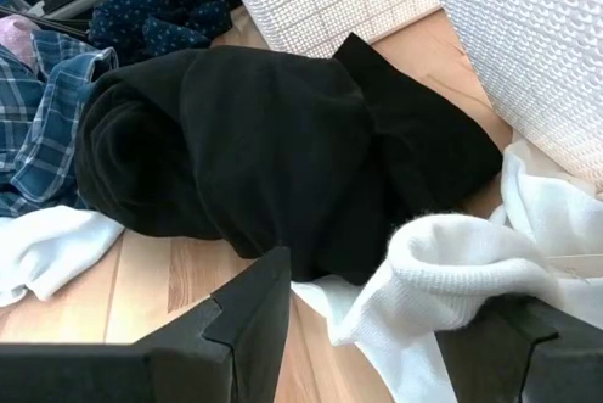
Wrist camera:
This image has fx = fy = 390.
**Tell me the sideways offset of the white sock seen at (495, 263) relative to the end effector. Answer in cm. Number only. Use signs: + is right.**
2.2

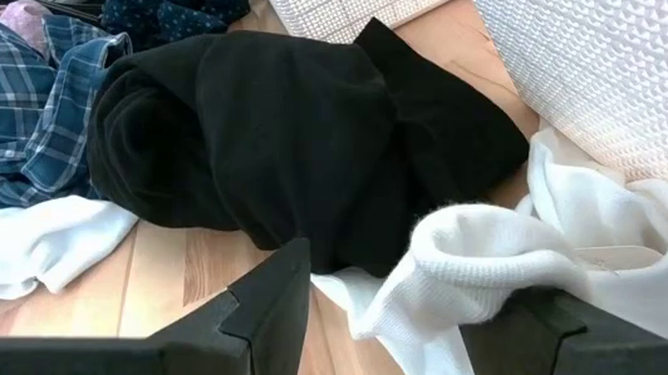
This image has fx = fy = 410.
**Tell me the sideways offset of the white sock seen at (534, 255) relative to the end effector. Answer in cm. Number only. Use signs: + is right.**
2.3

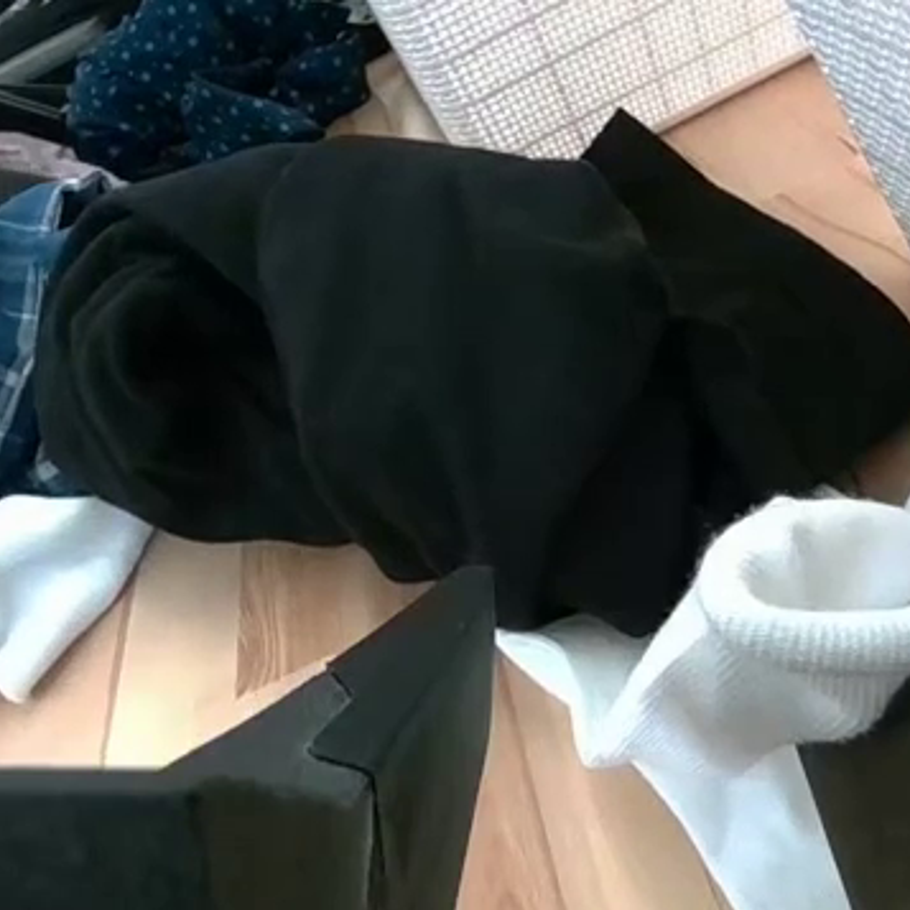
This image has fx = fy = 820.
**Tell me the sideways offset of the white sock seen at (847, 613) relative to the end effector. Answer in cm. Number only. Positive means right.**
1.6

